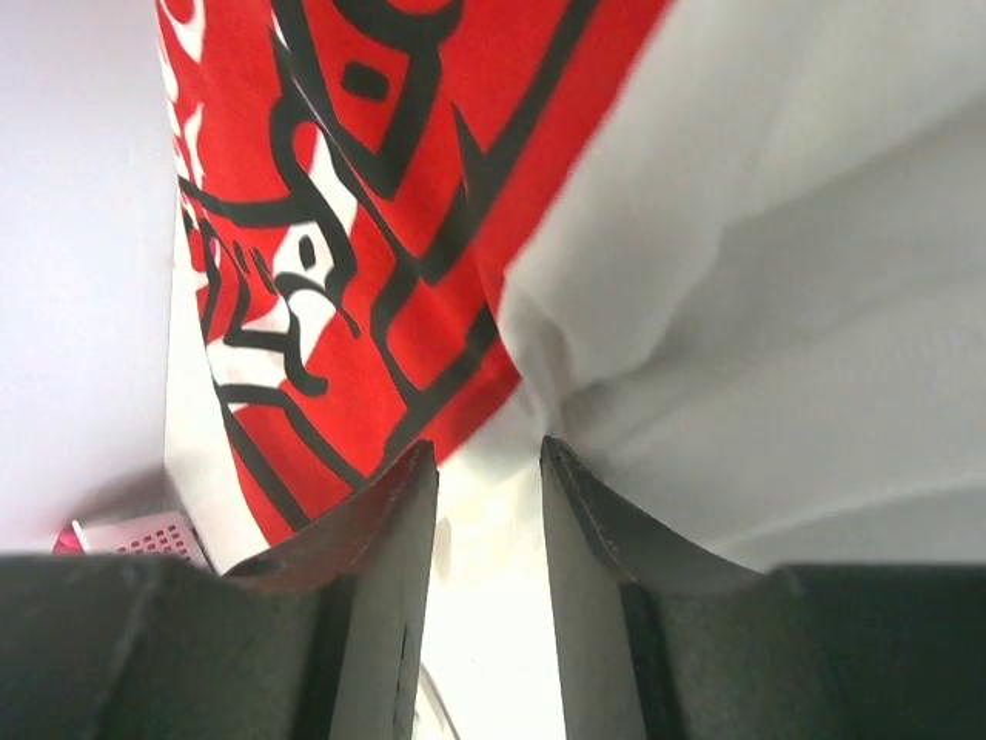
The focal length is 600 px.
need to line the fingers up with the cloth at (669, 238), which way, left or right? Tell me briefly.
From what I can see, right.
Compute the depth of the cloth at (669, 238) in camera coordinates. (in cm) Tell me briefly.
Close to 10.2 cm.
